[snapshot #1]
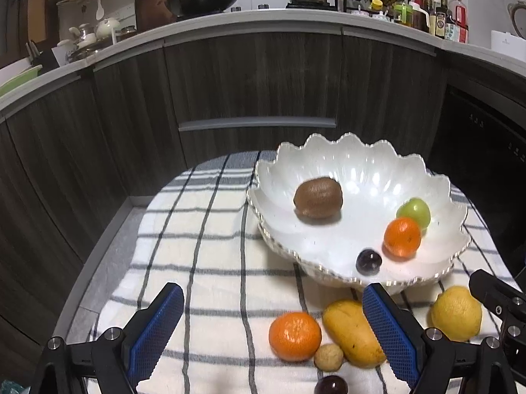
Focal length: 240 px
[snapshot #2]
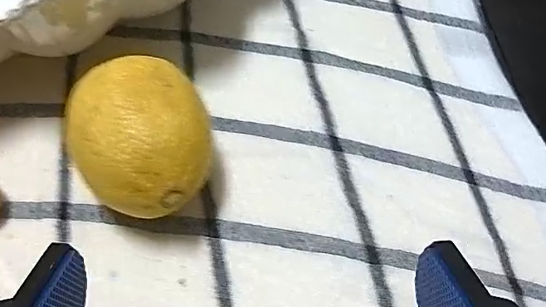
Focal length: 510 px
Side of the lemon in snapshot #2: left.
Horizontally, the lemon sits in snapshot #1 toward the right.
